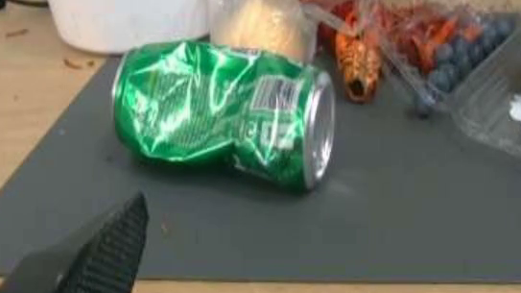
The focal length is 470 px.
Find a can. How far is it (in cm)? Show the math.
Pixel: (192, 102)
Opposite edges: (114, 86), (333, 131)
Apparent span = √((333 − 114)² + (131 − 86)²) = 224 px
True span ≈ 14.4 cm
Distance = focal length × true span / apparent span = 470 × 14.4 / 224 = 30.2 cm
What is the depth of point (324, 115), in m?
0.30
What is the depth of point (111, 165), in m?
0.32
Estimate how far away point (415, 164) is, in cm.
32.1
